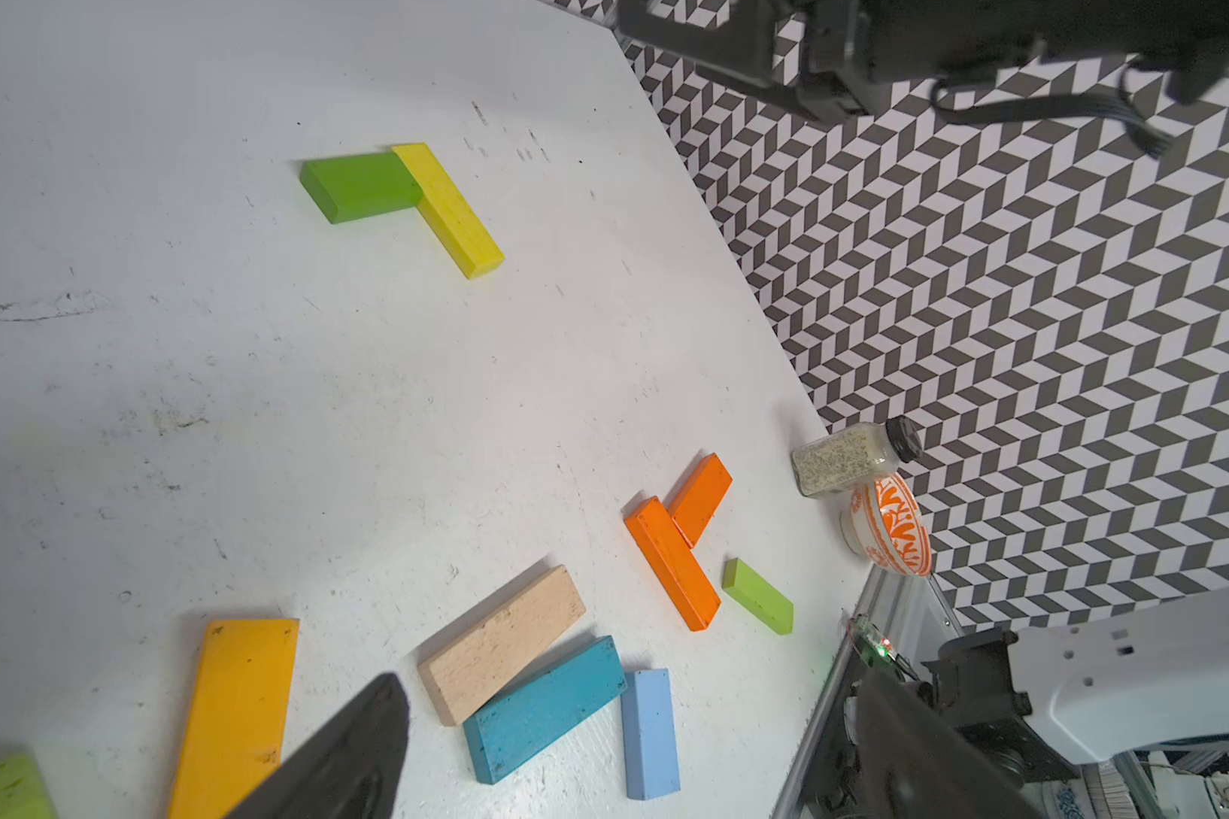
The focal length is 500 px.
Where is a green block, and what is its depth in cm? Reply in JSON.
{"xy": [359, 184], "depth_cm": 29.8}
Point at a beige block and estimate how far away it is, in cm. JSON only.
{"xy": [469, 670], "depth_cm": 24.0}
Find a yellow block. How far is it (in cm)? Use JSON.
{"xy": [248, 651], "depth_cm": 18.8}
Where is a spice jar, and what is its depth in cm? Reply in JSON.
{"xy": [860, 453], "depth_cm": 48.6}
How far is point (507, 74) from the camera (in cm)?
47.6
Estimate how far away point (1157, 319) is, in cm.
48.2
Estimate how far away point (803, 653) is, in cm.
43.2
